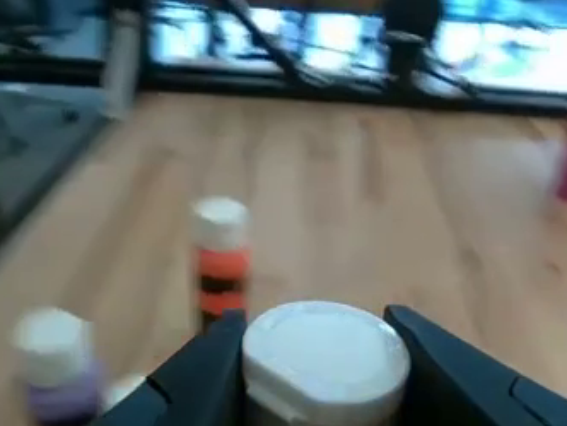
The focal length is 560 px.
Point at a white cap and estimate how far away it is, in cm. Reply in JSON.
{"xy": [323, 351], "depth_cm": 8.7}
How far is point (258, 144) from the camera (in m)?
0.645
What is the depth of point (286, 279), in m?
0.427
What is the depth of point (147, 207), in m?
0.509
